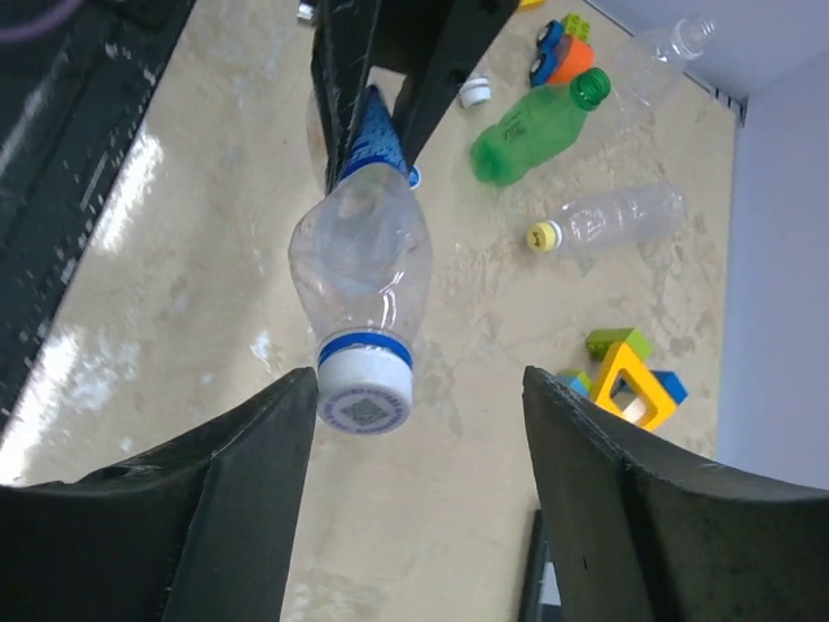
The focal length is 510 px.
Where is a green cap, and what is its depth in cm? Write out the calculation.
Pixel: (591, 84)
Opposite edges: (578, 76), (601, 98)
Span in the image = sqrt((601 - 578)^2 + (98 - 76)^2) = 32 px
Actual span ≈ 2.6 cm
Distance from the camera = focal length * actual span / span in the image = 510 * 2.6 / 32 = 41.4 cm
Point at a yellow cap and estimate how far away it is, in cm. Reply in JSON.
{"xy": [542, 236], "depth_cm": 50.5}
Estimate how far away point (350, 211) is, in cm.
18.6
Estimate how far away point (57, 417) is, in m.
0.344
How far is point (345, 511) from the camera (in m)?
0.420
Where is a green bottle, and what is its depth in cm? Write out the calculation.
Pixel: (542, 123)
Opposite edges: (519, 100), (562, 150)
Span in the image = sqrt((562 - 519)^2 + (150 - 100)^2) = 66 px
Actual span ≈ 5.9 cm
Distance from the camera = focal length * actual span / span in the image = 510 * 5.9 / 66 = 45.6 cm
